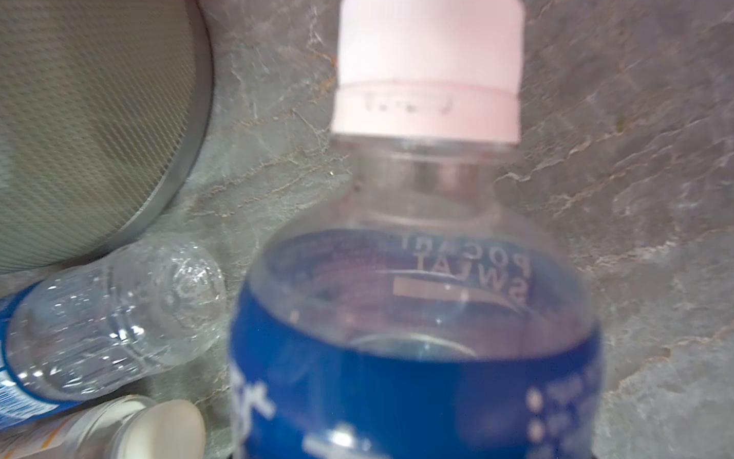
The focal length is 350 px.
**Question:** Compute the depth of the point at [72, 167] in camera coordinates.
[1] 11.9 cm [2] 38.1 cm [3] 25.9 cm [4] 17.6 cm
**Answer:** 4

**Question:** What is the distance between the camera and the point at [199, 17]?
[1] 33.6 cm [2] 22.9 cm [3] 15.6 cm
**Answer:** 2

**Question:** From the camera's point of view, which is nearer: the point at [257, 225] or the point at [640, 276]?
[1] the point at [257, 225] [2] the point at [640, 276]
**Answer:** 2

